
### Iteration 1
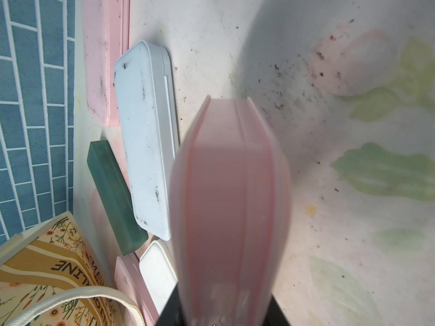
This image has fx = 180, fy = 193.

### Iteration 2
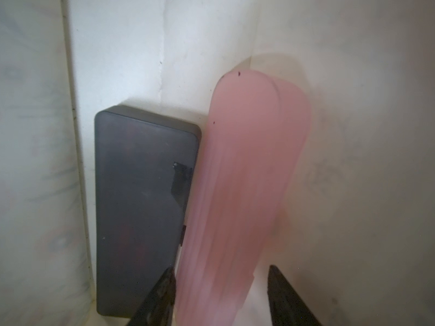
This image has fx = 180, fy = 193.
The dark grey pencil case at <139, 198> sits 12.3 centimeters from the camera.
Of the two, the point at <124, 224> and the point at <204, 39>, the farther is the point at <124, 224>.
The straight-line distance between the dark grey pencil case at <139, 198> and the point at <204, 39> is 9.8 centimeters.
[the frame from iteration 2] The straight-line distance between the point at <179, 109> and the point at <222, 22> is 4.8 centimeters.
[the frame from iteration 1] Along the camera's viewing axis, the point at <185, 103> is 19.7 centimeters out.
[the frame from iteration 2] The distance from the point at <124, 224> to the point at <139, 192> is 3.1 centimeters.
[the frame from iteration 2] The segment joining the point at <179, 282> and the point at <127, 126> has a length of 10.9 centimeters.
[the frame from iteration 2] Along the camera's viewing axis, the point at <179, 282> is 13.3 centimeters out.
